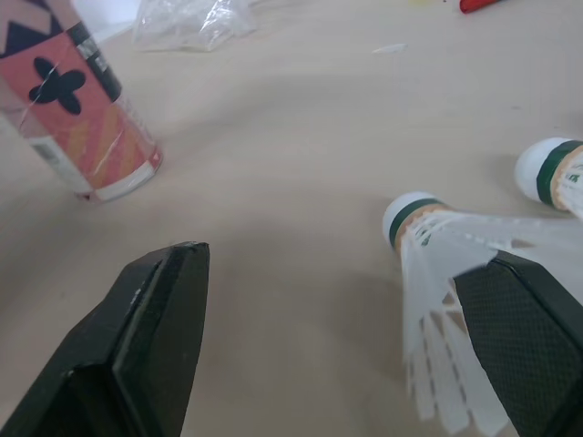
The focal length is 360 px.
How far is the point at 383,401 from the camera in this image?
0.331 ft

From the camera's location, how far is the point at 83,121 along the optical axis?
0.203m

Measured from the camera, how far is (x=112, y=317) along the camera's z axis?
0.059 meters

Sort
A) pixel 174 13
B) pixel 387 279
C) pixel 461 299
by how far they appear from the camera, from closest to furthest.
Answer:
1. pixel 461 299
2. pixel 387 279
3. pixel 174 13

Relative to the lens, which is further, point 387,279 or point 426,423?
point 387,279

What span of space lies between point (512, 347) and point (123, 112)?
230 millimetres

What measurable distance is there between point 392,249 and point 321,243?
0.030 meters

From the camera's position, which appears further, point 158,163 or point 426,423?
point 158,163

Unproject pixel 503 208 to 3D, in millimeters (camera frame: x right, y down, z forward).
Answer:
(85, -4, 143)

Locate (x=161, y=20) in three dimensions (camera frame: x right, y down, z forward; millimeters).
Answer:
(-173, -263, 467)

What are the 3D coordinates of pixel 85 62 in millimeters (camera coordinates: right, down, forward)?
(-114, -87, 195)

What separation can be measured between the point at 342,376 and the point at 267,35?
1.344 feet

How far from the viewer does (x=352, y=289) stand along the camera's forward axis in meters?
0.132

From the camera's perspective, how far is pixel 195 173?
0.230 m

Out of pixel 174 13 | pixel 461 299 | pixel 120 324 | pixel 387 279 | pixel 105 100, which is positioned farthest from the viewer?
pixel 174 13

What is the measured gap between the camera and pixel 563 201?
121 mm

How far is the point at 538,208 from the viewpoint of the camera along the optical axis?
139 millimetres

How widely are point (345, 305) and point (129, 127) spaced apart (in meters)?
0.180

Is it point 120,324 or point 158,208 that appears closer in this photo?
point 120,324

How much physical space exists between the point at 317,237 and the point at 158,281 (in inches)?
3.77

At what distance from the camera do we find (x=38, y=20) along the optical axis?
0.569 ft

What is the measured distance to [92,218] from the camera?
0.223 meters

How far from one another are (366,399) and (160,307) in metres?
0.070
